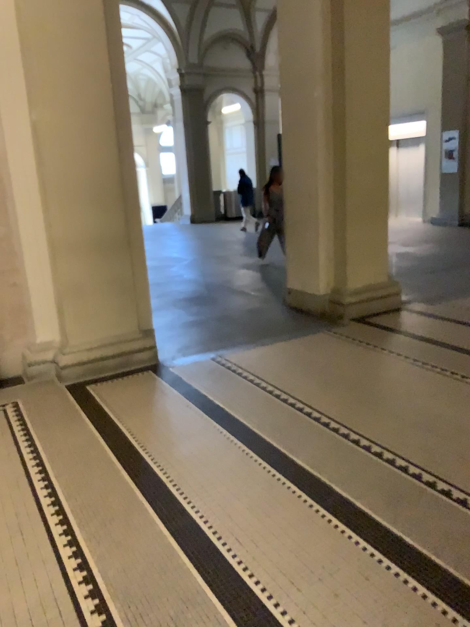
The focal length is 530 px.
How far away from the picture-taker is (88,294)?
3869mm

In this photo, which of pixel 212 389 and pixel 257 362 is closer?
pixel 212 389

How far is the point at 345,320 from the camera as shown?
4875mm

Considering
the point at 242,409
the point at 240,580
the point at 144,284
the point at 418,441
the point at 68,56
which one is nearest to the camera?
the point at 240,580

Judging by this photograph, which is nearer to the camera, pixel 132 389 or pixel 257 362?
pixel 132 389

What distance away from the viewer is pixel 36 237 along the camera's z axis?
3807 millimetres

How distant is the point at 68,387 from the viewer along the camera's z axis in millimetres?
3727

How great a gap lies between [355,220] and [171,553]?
3.73m

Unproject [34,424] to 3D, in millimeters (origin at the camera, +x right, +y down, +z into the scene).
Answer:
(-1209, 671, 3156)

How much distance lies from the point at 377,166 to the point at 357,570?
395cm

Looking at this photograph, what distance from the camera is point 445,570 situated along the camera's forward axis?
1.81m

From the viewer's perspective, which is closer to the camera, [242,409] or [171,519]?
[171,519]

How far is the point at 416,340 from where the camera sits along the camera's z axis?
13.9 ft

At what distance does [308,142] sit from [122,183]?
1.94 metres

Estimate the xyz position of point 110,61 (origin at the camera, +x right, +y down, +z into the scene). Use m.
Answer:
(-0.88, -1.76, 3.70)

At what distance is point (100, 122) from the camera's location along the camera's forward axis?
3.70m

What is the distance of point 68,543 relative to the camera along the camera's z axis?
2.08 metres

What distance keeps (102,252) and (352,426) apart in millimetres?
2190

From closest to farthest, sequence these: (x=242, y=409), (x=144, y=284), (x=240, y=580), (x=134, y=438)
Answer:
(x=240, y=580)
(x=134, y=438)
(x=242, y=409)
(x=144, y=284)

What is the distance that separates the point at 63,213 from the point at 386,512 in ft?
9.15

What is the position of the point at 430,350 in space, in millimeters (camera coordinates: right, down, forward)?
(1475, 292, 3988)

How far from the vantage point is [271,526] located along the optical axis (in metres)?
2.10

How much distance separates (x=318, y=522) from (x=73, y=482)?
3.81ft
